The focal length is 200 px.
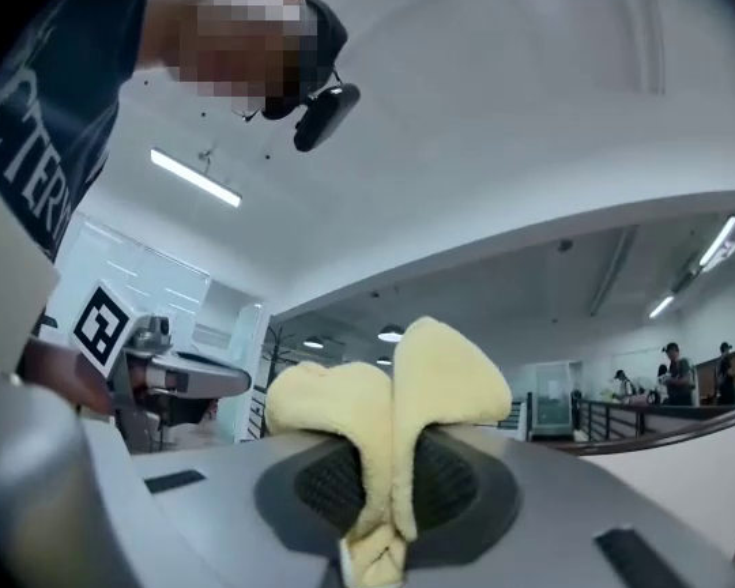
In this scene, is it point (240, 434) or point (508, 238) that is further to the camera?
point (240, 434)

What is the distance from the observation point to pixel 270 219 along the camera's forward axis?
3181 mm

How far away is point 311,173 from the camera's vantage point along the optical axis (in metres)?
2.56

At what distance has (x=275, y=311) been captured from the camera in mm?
3050

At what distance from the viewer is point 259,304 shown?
3.03 metres

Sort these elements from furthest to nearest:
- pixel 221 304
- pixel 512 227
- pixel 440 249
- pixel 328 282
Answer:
pixel 221 304 → pixel 328 282 → pixel 440 249 → pixel 512 227

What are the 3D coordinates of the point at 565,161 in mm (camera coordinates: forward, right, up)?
(914, 1324, 976)

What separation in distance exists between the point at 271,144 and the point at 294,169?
43.3 cm

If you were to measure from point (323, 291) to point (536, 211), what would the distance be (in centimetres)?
205.4

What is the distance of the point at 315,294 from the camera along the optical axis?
2.39 m

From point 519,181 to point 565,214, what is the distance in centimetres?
46.0

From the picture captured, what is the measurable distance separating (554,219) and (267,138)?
304.4cm

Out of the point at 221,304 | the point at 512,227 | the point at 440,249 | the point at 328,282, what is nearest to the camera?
the point at 512,227

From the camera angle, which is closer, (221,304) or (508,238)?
(508,238)

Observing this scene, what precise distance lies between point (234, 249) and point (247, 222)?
54.9 cm

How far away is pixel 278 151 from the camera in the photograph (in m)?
2.32

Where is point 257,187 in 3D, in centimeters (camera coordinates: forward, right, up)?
(275.3, -162.7, 156.9)

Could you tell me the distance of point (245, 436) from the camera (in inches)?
92.74

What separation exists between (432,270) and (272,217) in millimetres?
2807

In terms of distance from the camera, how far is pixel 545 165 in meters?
1.02

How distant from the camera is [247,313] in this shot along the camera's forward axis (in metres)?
3.03

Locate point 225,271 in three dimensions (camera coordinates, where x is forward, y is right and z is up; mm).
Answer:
(2689, -2018, 341)
